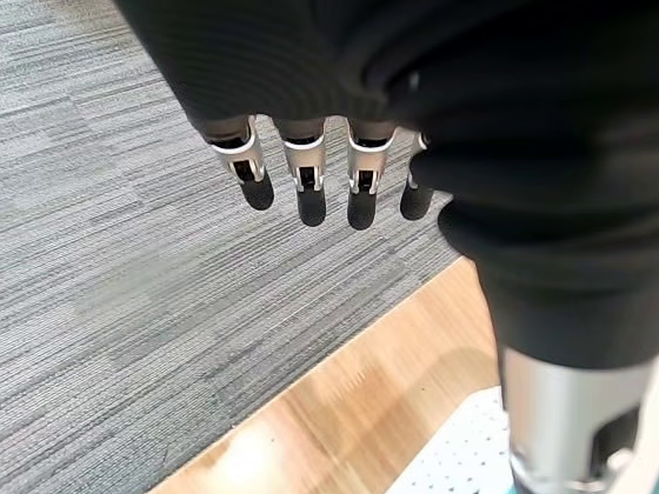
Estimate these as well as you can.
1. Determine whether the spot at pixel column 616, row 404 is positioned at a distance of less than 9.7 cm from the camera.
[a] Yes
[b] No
a
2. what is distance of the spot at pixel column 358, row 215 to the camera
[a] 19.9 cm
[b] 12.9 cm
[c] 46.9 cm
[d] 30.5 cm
a
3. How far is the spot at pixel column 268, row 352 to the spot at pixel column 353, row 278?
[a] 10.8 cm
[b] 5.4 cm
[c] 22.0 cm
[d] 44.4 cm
c
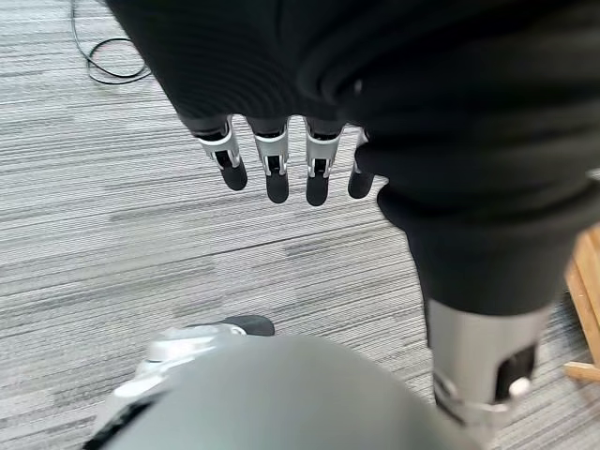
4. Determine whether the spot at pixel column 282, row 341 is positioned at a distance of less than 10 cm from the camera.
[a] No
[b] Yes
a
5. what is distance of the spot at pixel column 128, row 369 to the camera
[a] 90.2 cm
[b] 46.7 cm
b
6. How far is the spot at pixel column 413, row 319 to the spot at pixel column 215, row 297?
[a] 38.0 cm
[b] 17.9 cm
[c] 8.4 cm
a
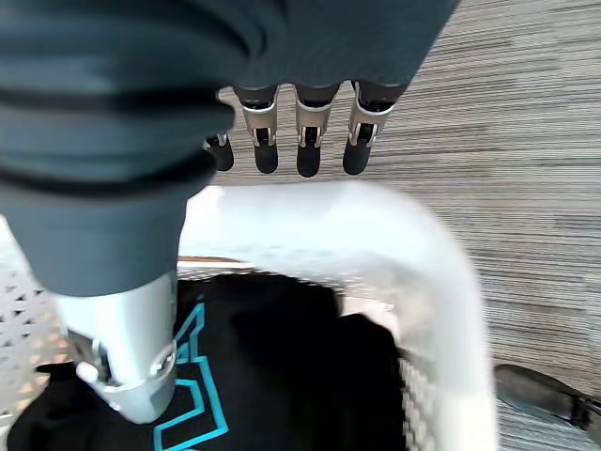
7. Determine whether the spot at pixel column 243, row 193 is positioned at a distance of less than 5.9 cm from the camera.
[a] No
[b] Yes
a
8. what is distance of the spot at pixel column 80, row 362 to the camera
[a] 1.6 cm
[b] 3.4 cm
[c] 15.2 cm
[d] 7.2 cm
d
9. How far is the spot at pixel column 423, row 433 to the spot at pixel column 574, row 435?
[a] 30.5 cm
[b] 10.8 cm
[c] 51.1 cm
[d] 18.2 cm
c
